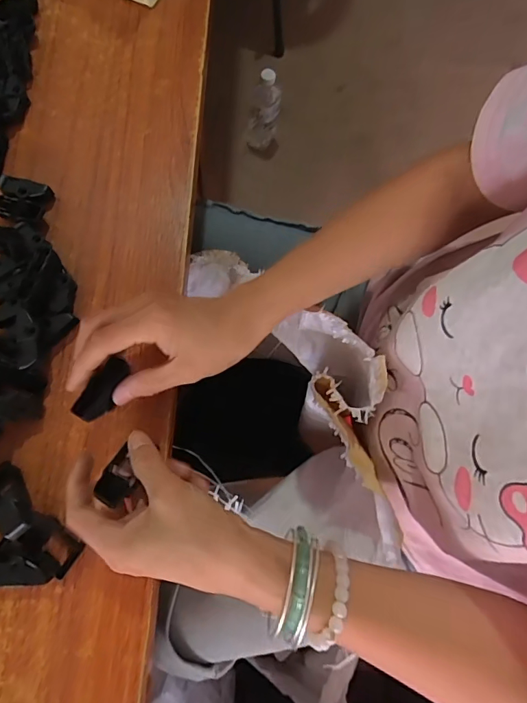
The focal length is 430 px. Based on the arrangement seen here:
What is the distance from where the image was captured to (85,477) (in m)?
0.279

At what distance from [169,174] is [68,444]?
0.814 feet

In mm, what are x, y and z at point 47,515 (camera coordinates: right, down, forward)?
(-159, 117, 312)

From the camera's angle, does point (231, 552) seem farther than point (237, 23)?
No

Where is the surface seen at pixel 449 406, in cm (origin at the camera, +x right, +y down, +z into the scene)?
(11.5, 3.2, 29.6)

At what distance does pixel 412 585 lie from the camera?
0.969 feet

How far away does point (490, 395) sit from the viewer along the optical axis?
0.256 meters

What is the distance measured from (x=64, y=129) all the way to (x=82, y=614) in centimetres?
40.0

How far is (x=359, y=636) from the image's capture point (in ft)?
0.874

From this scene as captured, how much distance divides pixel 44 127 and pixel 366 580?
447 millimetres

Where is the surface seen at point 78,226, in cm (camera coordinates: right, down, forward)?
(-16.4, -11.1, 35.2)

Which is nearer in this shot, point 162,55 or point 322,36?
point 162,55

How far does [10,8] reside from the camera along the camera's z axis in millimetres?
365

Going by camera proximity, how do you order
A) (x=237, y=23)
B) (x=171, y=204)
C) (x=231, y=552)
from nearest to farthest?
1. (x=231, y=552)
2. (x=171, y=204)
3. (x=237, y=23)

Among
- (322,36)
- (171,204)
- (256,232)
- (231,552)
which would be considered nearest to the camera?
(231,552)

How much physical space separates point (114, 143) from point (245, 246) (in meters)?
0.201

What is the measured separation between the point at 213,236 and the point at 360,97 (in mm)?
923

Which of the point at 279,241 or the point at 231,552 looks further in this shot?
the point at 279,241

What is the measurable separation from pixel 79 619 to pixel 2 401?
0.523ft

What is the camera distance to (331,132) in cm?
118.0

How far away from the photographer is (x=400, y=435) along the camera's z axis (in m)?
0.356

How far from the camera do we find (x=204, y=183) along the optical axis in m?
1.009

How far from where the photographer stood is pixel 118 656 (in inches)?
12.22
